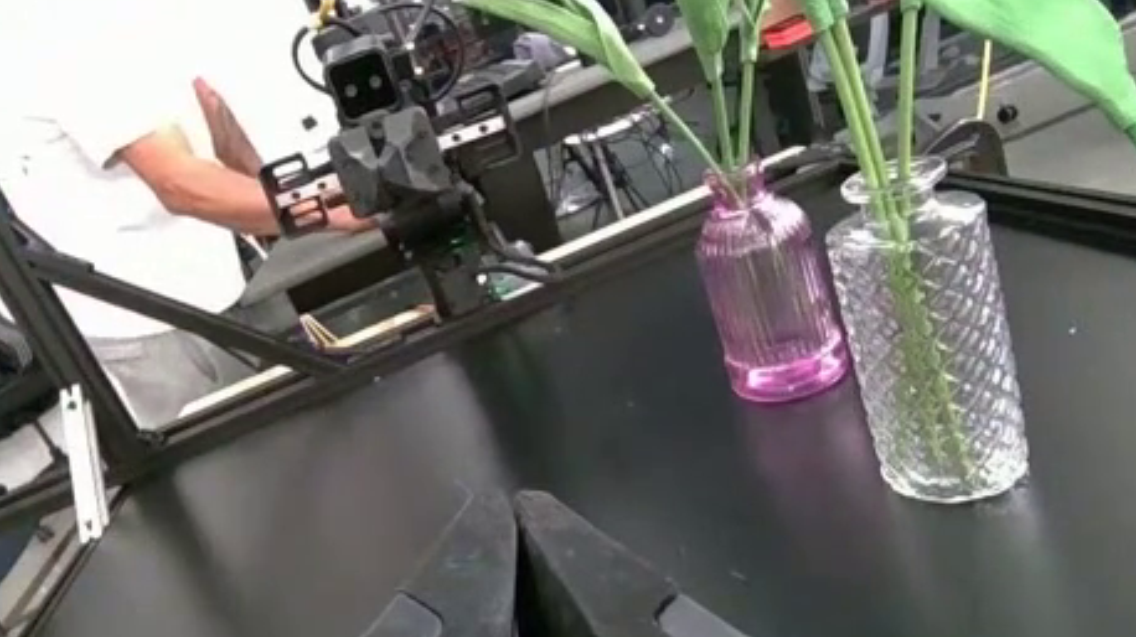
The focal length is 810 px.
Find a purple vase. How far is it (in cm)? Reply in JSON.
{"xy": [762, 266], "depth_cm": 41.8}
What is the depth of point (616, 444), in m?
0.477
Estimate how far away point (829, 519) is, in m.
0.350
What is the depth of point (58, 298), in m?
0.747
